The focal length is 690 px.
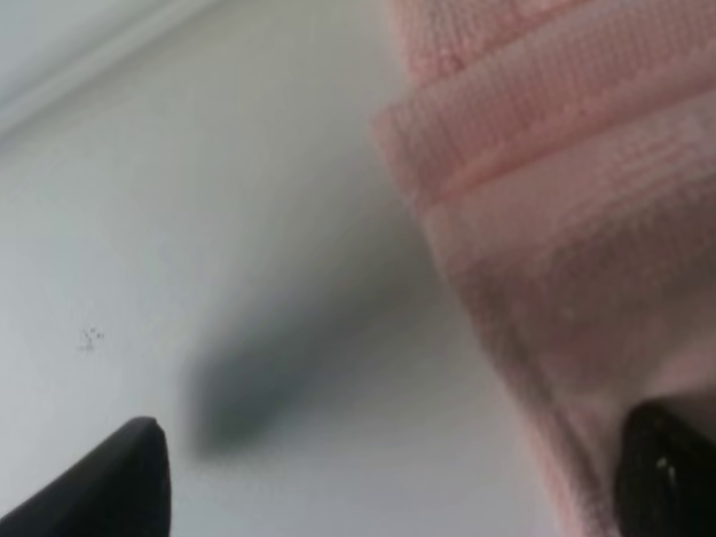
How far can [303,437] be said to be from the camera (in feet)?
0.42

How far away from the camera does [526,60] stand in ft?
0.34

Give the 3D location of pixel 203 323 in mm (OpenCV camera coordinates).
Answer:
(-27, 10, 124)

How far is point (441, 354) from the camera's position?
120 millimetres

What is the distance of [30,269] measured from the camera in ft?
0.41

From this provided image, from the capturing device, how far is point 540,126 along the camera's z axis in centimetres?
10.7

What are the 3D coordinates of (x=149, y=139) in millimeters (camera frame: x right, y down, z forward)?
(-34, -21, 115)

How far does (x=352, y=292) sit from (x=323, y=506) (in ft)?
0.14

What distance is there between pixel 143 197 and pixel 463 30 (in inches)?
2.31

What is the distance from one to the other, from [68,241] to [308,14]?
5.7 cm

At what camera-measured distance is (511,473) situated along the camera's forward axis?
124 millimetres

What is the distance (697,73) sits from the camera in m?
0.10

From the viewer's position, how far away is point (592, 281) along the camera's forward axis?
105mm

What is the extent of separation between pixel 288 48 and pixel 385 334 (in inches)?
1.96

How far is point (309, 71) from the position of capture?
111 mm

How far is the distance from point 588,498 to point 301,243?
0.201 ft

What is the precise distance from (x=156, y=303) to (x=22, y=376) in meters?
0.03

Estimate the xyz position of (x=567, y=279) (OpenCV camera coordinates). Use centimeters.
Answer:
(3.2, 0.2, 10.6)
